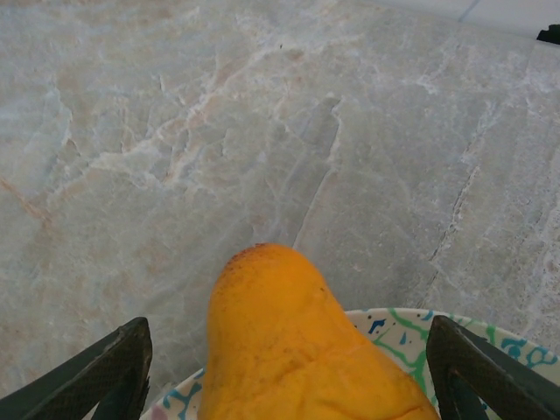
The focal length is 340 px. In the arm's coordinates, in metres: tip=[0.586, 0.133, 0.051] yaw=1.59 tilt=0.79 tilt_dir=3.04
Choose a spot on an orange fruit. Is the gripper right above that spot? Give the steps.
Orange fruit: pixel (297, 359)
Going straight down, the gripper lands at: (290, 335)
Error right in the picture ≈ -0.001 m
Error up in the picture ≈ -0.004 m
Picture right, in the arm's axes = (cos(yaw), sin(yaw)) = (cos(1.59), sin(1.59)) = (-0.019, 1.000)
Picture up, in the arm's axes = (-sin(yaw), cos(yaw)) = (-1.000, -0.019)
Move = error right * picture right + error up * picture up = -0.001 * (-0.019, 1.000) + (-0.004) * (-1.000, -0.019) = (0.004, -0.001) m
New position = tip + move = (0.586, 0.133) + (0.004, -0.001) = (0.590, 0.132) m
Length of the move = sqrt(0.004^2 + (-0.001)^2) = 0.004 m
Lined up (within 0.02 m)? 0.004 < 0.02, so yes
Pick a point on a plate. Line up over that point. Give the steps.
Plate: pixel (398, 325)
Going straight down, the gripper lands at: (290, 335)
Error right in the picture ≈ 0.045 m
Error up in the picture ≈ 0.002 m
Picture right, in the arm's axes = (cos(yaw), sin(yaw)) = (cos(1.59), sin(1.59)) = (-0.019, 1.000)
Picture up, in the arm's axes = (-sin(yaw), cos(yaw)) = (-1.000, -0.019)
Move = error right * picture right + error up * picture up = 0.045 * (-0.019, 1.000) + 0.002 * (-1.000, -0.019) = (-0.003, 0.045) m
New position = tip + move = (0.586, 0.133) + (-0.003, 0.045) = (0.583, 0.178) m
Length of the move = sqrt((-0.003)^2 + 0.045^2) = 0.045 m
Lined up before moving (within 0.02 m)? 0.045 >= 0.02, so no
